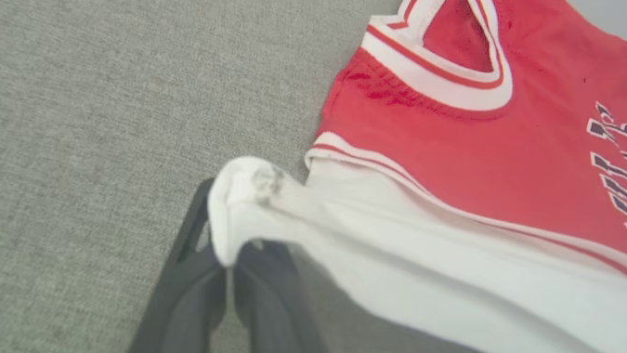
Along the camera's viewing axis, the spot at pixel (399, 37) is 24.9 cm out.
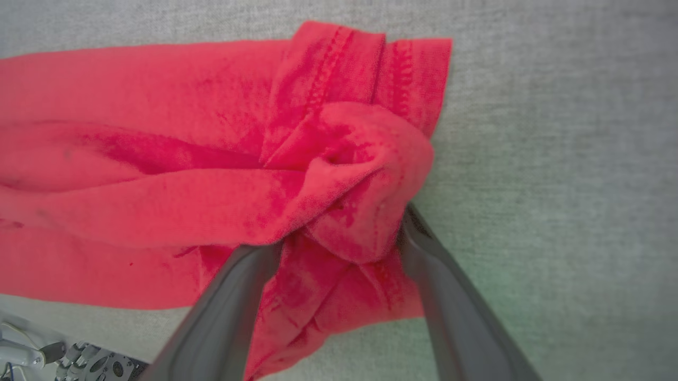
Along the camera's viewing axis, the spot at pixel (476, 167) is 8.9 cm out.
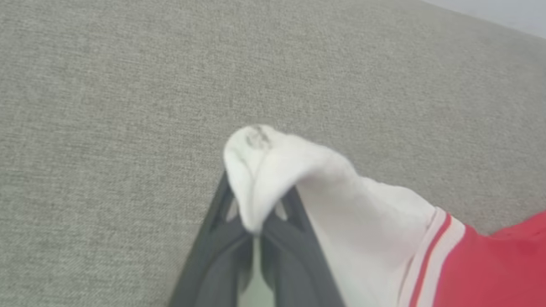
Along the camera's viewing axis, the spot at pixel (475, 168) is 26.5 cm out.
